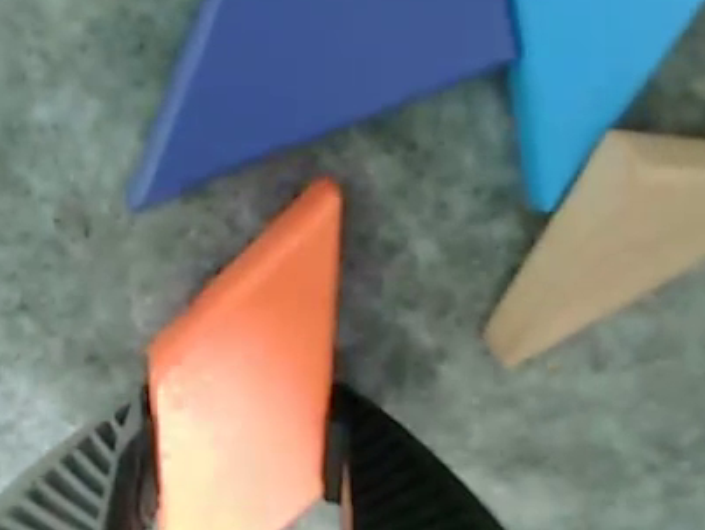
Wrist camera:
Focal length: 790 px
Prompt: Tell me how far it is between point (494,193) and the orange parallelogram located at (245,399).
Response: Roughly 0.041 m.

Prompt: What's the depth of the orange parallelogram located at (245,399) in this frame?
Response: Roughly 0.101 m.

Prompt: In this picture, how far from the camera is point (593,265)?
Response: Roughly 0.099 m.

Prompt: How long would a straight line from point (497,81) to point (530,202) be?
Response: Roughly 0.016 m.

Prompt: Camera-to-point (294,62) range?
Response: Roughly 0.081 m.

